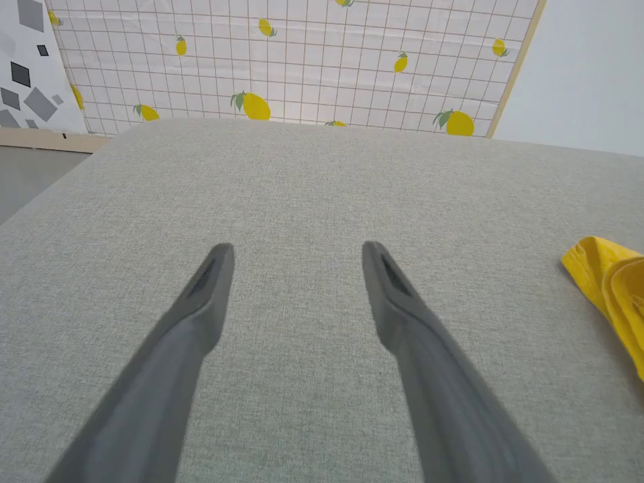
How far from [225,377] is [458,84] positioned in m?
0.96

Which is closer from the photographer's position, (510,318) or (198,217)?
(510,318)

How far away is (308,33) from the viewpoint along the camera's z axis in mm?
813

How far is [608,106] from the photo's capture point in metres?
1.10

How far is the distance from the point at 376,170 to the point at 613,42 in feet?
3.70

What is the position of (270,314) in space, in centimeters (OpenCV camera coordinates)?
(-3.3, 4.7, 21.2)

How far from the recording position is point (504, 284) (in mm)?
244

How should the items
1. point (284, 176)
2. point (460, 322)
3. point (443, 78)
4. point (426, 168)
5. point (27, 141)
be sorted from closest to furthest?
point (460, 322), point (284, 176), point (426, 168), point (443, 78), point (27, 141)

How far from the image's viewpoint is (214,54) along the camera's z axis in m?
0.84

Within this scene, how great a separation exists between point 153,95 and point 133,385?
1082 millimetres

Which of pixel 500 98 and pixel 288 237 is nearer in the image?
pixel 288 237

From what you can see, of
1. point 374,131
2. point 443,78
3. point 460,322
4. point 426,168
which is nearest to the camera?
point 460,322

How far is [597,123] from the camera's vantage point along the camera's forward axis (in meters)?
1.14

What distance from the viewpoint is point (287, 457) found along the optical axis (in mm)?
161

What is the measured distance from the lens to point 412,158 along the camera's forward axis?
0.38m

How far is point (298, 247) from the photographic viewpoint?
0.26 m

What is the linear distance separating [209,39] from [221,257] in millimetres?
939

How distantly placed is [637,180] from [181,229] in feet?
1.66

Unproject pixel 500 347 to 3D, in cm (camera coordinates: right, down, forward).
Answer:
(10.6, 6.3, 20.9)

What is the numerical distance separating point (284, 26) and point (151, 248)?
0.79 metres

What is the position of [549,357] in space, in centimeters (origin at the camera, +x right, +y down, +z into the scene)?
(13.5, 6.9, 20.9)

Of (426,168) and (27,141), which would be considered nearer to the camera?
(426,168)

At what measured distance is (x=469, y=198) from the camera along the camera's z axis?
322 mm
